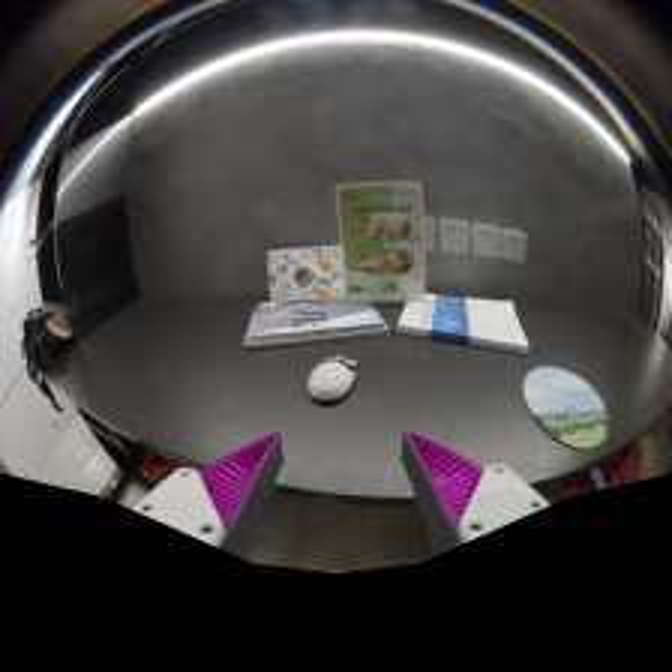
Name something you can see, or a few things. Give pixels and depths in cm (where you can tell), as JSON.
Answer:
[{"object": "green-and-white card", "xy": [379, 223], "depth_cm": 60.1}, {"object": "open picture book", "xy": [313, 301], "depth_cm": 71.0}, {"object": "small grey-white mouse", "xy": [331, 379], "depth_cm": 36.5}, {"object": "dark table", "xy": [211, 376], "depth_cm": 43.2}, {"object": "round green-blue mouse mat", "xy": [565, 406]}]

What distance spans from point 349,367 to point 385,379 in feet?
0.203

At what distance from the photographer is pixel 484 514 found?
0.062 metres

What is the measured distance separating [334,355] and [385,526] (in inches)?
41.19

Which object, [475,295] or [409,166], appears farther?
[475,295]

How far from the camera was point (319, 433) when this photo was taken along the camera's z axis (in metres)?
0.317

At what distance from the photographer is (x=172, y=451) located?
0.898ft

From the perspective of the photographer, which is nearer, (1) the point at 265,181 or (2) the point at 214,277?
(1) the point at 265,181

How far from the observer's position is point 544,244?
0.591 meters

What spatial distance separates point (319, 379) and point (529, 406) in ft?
1.087

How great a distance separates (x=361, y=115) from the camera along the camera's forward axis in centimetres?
52.7

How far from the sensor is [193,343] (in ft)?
1.793

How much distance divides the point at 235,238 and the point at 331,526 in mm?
1288

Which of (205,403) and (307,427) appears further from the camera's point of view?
(205,403)

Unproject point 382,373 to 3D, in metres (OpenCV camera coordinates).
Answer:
(0.077, 0.064, 0.430)

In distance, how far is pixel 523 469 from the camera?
222 millimetres

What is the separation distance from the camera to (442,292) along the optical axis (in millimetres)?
730

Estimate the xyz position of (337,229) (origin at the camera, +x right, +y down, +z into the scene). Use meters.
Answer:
(0.003, -0.296, 0.696)
